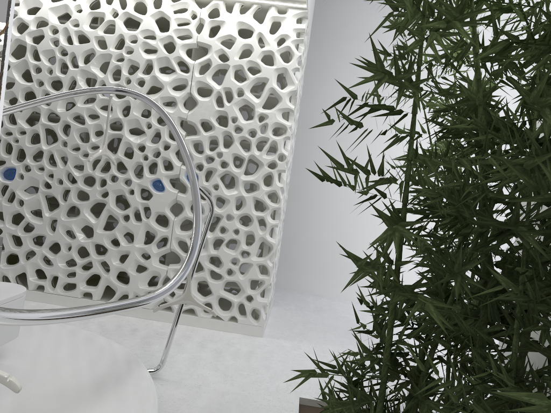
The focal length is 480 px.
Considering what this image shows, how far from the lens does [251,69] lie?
5.62m

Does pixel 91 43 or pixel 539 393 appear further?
pixel 91 43

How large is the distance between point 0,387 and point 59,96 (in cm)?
231

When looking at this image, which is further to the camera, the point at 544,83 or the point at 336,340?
the point at 336,340

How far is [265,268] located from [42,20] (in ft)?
10.8

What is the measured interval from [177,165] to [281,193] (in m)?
1.02

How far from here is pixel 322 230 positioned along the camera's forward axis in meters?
6.74

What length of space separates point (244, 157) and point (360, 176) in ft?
8.65

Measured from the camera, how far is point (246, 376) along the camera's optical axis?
11.8 feet

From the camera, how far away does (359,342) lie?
1820 millimetres

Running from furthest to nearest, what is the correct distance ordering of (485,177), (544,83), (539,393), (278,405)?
(278,405) > (485,177) > (544,83) > (539,393)

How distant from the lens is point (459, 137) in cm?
179

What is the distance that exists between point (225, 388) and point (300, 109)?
4.35 meters

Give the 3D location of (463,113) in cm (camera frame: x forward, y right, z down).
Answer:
(194, 76, -38)

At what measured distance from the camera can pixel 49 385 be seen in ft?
8.87

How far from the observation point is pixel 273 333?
4.72 m

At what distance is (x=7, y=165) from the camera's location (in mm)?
4676

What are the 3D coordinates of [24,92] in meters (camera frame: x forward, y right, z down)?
(4.68, -2.46, -1.12)

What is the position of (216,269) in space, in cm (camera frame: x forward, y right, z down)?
(458, -57, 61)

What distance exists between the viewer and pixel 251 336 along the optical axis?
4531 millimetres

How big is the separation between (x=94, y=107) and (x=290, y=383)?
3.11 m

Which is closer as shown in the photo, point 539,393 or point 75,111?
point 539,393

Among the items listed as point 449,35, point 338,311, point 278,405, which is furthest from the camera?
point 338,311
